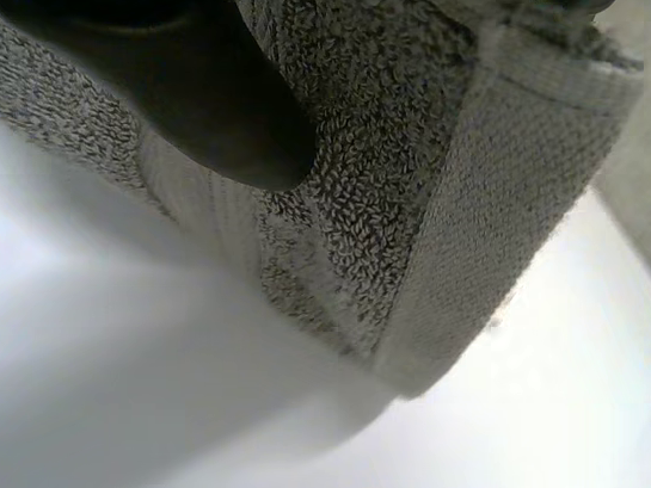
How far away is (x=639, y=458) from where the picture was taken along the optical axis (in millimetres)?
382

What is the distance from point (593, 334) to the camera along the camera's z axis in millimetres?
427

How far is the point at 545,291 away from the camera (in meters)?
0.411

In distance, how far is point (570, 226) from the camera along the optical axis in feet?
1.689

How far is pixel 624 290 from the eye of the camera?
0.520m

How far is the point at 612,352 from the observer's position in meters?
0.434

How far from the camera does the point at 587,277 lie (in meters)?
0.474

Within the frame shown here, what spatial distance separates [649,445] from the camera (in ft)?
1.306

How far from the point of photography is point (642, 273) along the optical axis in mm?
578
